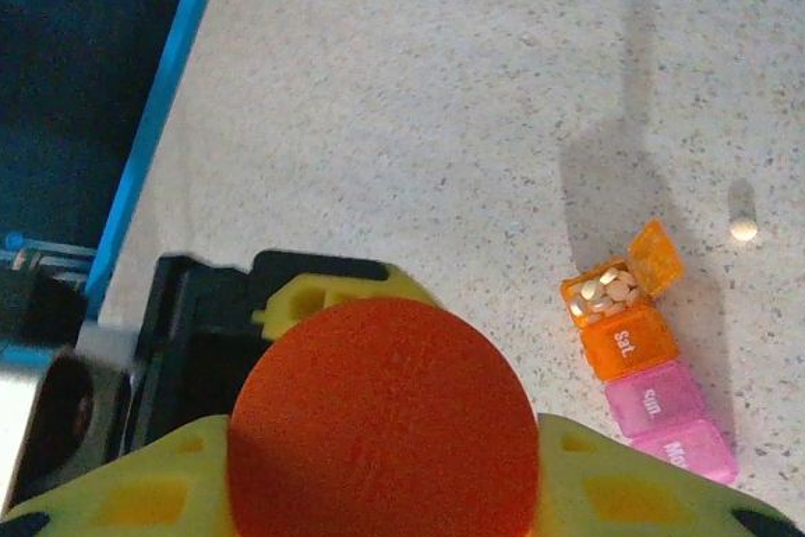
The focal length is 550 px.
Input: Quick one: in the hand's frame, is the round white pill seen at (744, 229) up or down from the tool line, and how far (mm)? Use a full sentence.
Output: The up/down move of the end effector in its own frame that lines it up with the round white pill seen at (744, 229) is 37 millimeters down.
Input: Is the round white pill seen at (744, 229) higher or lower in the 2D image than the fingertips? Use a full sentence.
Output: The round white pill seen at (744, 229) is higher in the 2D image.
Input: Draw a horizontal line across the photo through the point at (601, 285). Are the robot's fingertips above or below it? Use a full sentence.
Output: The robot's fingertips appear below the point at (601, 285) in the photo.
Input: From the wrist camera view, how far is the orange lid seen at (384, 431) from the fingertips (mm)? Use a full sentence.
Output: The straight-line distance between the gripper tips and the orange lid seen at (384, 431) is 20 millimeters.
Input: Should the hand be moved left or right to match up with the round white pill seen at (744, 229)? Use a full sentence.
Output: Measured against the claw, the round white pill seen at (744, 229) lies right.
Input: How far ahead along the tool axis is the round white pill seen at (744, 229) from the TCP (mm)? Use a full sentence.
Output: Counting only the direction the gripper points, the round white pill seen at (744, 229) is ahead of the jaw tips by 176 millimeters.
